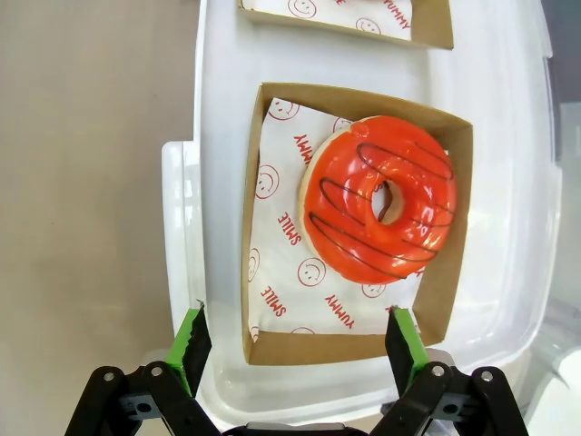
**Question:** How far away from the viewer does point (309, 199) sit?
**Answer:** 161 mm

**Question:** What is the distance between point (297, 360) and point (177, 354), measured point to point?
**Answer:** 89 mm

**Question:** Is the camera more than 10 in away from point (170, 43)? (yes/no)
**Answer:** no

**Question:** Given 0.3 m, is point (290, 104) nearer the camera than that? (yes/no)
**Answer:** yes

